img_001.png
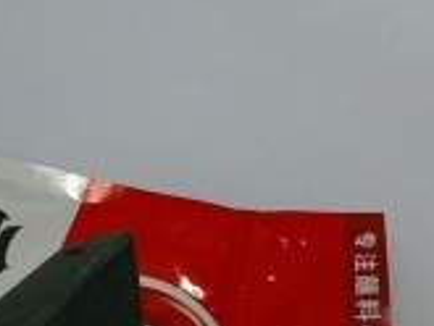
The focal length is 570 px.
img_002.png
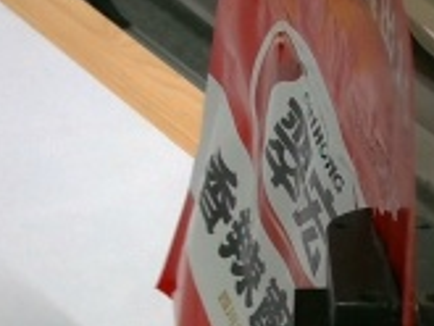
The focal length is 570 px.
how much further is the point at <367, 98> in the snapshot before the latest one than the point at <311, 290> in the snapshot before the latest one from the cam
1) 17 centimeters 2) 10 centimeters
2) 10 centimeters
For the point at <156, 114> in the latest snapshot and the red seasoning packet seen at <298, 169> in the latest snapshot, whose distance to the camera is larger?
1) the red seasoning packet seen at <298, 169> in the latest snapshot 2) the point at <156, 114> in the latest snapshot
2) the point at <156, 114> in the latest snapshot
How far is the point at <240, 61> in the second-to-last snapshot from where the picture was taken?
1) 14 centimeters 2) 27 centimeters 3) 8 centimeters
2) 27 centimeters
